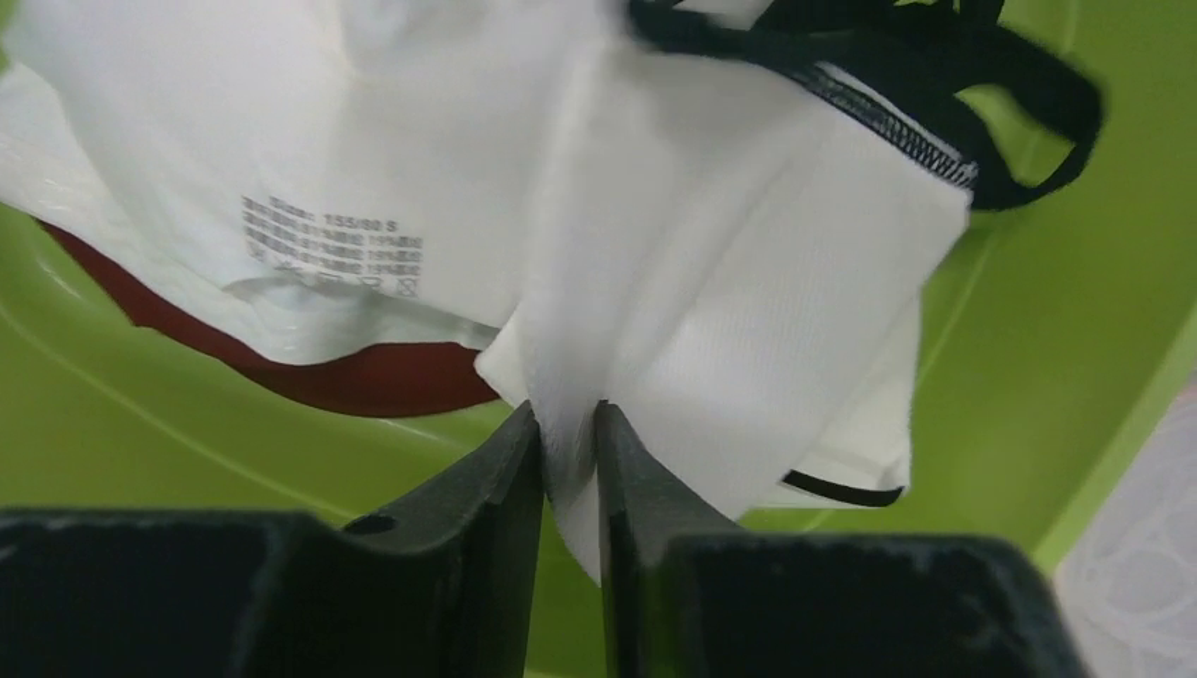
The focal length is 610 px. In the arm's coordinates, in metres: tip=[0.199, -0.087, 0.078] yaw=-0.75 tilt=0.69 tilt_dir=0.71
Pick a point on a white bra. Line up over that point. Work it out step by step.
White bra: at (707, 254)
Going straight down, the gripper lands at: (571, 414)
Gap right in the image ≈ 0.034 m
Gap up in the image ≈ 0.038 m
Image right, in the arm's axes = (cos(yaw), sin(yaw)) = (cos(-0.75), sin(-0.75)) = (0.732, -0.682)
Image up, in the arm's axes = (-sin(yaw), cos(yaw)) = (0.682, 0.732)
Move = gap right × image right + gap up × image up = 0.034 × (0.732, -0.682) + 0.038 × (0.682, 0.732) = (0.051, 0.005) m
Target = tip + move = (0.199, -0.087) + (0.051, 0.005) = (0.250, -0.082) m
Length of the move = √(0.051² + 0.005²) = 0.051 m
Already lined up (within 0.02 m)? 0.051 ≥ 0.02, so no
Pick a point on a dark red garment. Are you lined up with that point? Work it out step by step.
Dark red garment: at (353, 382)
Going straight down, the gripper lands at: (571, 414)
Gap right in the image ≈ -0.068 m
Gap up in the image ≈ -0.005 m (measured parallel to the ground, though from here the point appears above the landing spot)
Image right, in the arm's axes = (cos(yaw), sin(yaw)) = (cos(-0.75), sin(-0.75)) = (0.732, -0.682)
Image up, in the arm's axes = (-sin(yaw), cos(yaw)) = (0.682, 0.732)
Move = gap right × image right + gap up × image up = -0.068 × (0.732, -0.682) + (-0.005) × (0.682, 0.732) = (-0.053, 0.043) m
Target = tip + move = (0.199, -0.087) + (-0.053, 0.043) = (0.146, -0.044) m
Length of the move = √((-0.053)² + 0.043²) = 0.068 m
Lined up (within 0.02 m)? 0.068 ≥ 0.02, so no
